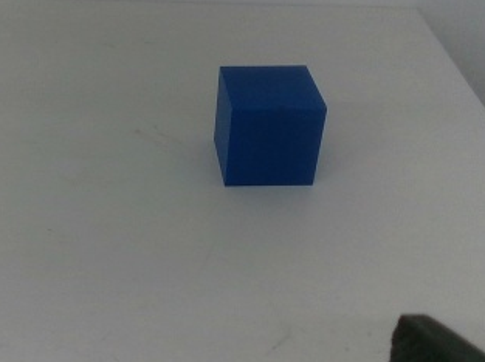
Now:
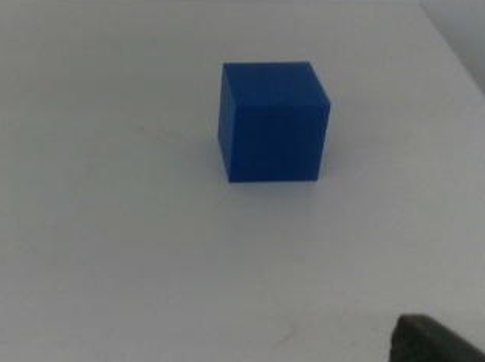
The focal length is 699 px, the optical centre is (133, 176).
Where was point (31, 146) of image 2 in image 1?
[28, 148]
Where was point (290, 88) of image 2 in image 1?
[287, 92]
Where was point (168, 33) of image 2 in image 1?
[165, 35]
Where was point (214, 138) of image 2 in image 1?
[210, 141]
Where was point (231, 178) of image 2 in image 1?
[227, 182]
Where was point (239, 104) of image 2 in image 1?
[235, 108]
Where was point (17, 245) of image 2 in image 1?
[13, 247]
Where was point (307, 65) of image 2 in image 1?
[304, 69]
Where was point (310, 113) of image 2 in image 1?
[307, 117]
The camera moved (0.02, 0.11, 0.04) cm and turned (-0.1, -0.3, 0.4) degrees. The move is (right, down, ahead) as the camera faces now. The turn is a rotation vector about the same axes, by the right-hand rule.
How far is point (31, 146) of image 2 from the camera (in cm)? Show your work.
Same point in image 1: (28, 148)
Lens distortion: small
Corrected for the turn = (28, 148) rotated by (0.1, 0.3, -0.4) degrees = (32, 148)
Shift in y = 148 - 146 = 2 px, too small to triangulate
Depth by eye ≈ 42.8 cm
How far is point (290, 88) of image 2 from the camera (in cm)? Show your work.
Same point in image 1: (287, 92)
Lens distortion: small
Corrected for the turn = (287, 92) rotated by (0.1, 0.3, -0.4) degrees = (290, 90)
Shift in y = 90 - 88 = 2 px, too small to triangulate
Depth by eye ≈ 38.3 cm
